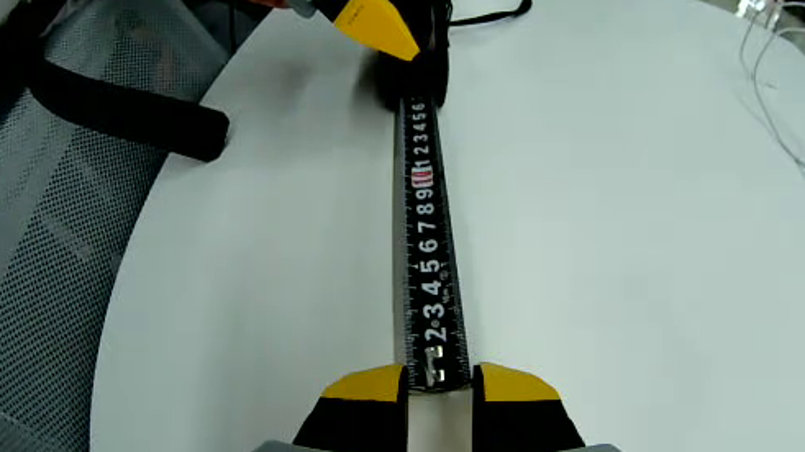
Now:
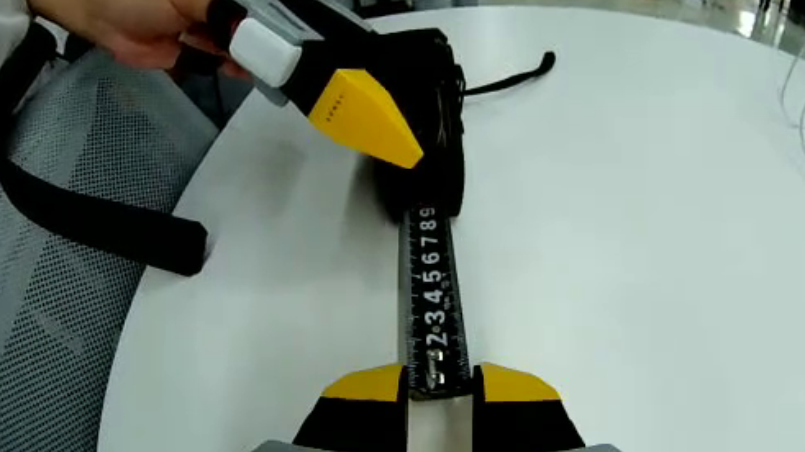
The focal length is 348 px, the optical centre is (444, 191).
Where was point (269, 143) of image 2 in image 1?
[279, 62]
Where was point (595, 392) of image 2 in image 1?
[557, 239]
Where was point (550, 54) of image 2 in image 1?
[527, 0]
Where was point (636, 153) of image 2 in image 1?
[597, 76]
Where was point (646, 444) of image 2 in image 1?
[605, 291]
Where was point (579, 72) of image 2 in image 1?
[558, 20]
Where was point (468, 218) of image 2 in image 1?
[451, 113]
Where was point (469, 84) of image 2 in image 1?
[456, 15]
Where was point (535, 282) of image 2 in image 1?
[506, 155]
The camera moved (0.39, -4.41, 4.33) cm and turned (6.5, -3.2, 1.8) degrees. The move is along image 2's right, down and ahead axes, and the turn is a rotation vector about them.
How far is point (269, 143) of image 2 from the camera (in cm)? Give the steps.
Match in image 1: (279, 62)
Lens distortion: too large to triangulate
Estimated depth ≈ 26.5 cm
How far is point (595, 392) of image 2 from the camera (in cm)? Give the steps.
Match in image 1: (557, 239)
Lens distortion: too large to triangulate
Estimated depth ≈ 12.0 cm
